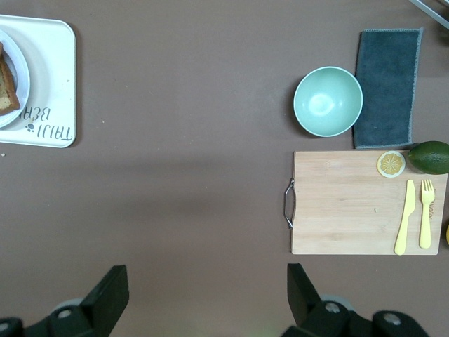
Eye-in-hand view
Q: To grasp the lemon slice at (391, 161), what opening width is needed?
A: Approximately 2.3 inches.
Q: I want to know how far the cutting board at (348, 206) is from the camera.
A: Approximately 23.6 inches.
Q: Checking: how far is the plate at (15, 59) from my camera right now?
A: Approximately 22.6 inches.
